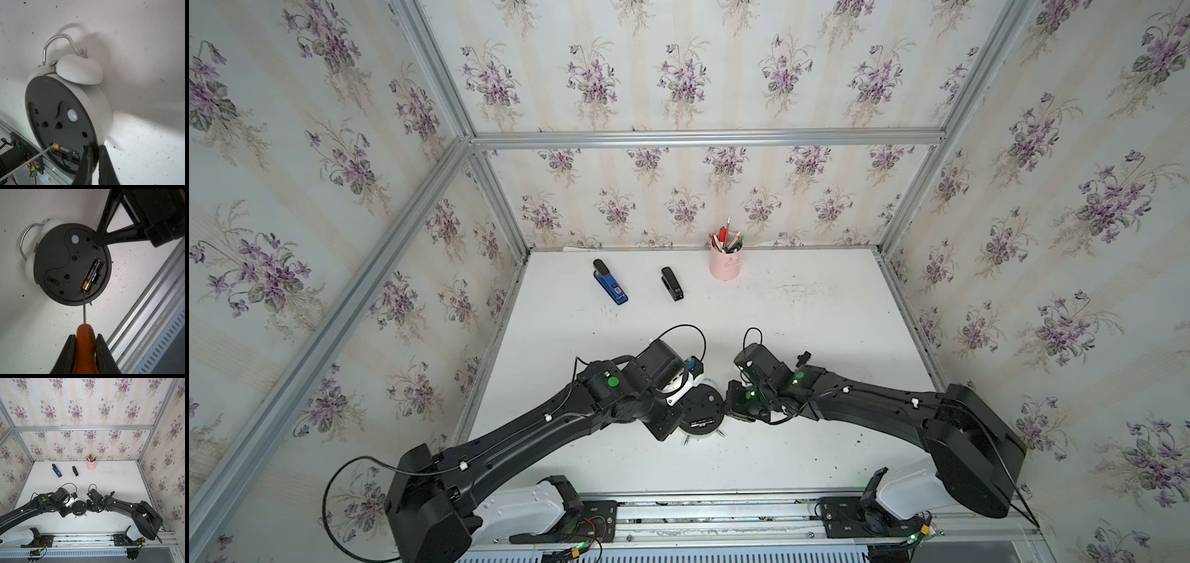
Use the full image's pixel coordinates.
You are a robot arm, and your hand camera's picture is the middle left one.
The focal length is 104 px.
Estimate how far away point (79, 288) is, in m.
0.15
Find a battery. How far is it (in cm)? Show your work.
Position in the image: (91, 274)
Opposite edges: (84, 291), (101, 259)
Size in pixels = sqrt((101 - 84)**2 + (291 - 259)**2) = 36 px
Actual size ~ 5.1 cm
Distance = focal length * actual size / size in pixels = 104 * 5.1 / 36 = 14.7 cm
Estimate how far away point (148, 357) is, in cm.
24.4
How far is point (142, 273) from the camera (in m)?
0.23
